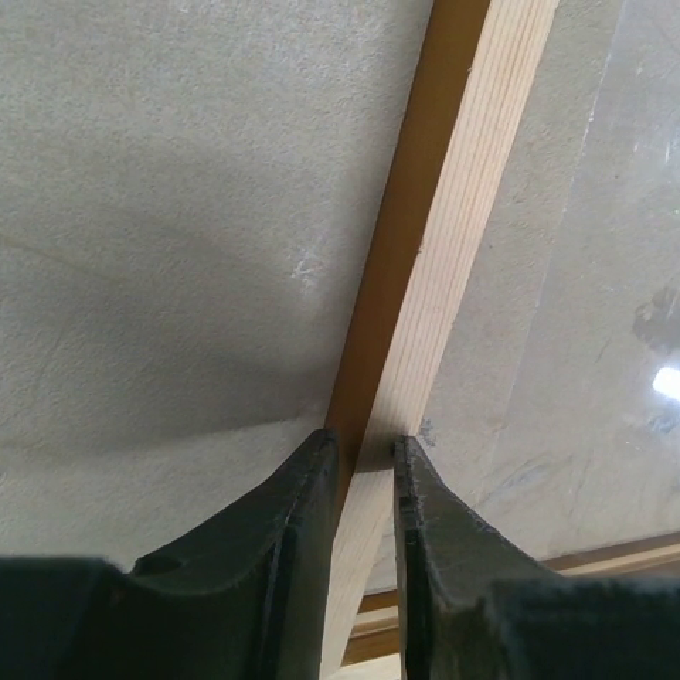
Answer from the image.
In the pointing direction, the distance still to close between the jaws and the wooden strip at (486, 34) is 0.039 meters.
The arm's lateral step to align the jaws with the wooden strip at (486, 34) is 0.025 meters to the right.
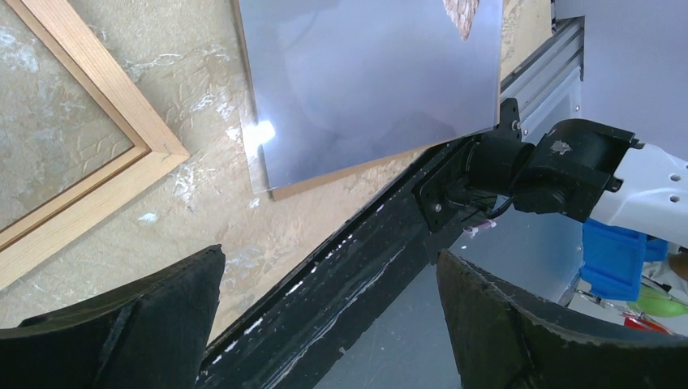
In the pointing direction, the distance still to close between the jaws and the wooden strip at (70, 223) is 0.028 meters.
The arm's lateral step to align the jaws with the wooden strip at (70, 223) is 0.136 meters to the left.
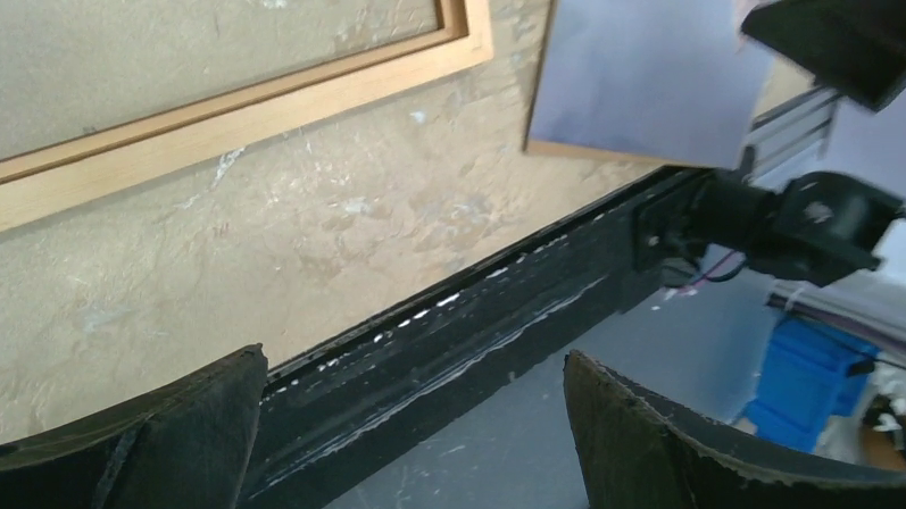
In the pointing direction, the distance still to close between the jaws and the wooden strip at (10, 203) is 0.053 meters.
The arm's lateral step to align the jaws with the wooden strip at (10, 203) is 0.144 meters to the left.
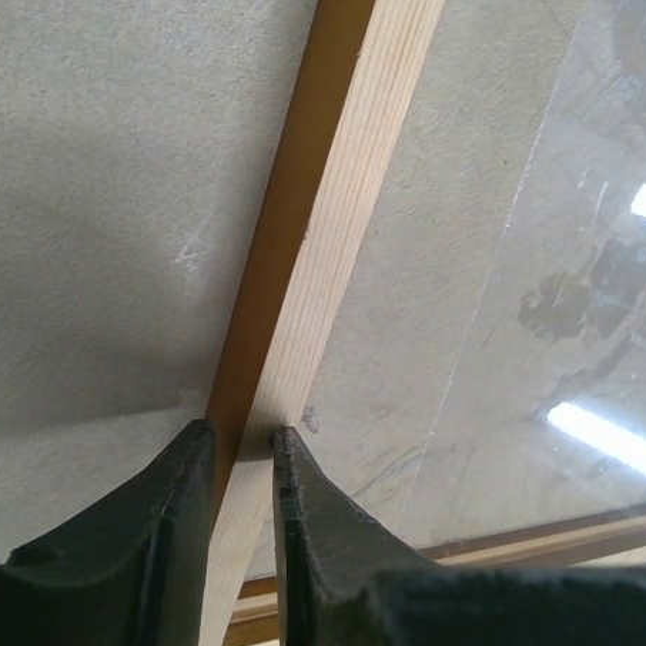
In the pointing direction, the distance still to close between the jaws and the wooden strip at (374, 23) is 0.038 meters.
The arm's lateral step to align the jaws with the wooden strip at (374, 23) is 0.026 meters to the right.
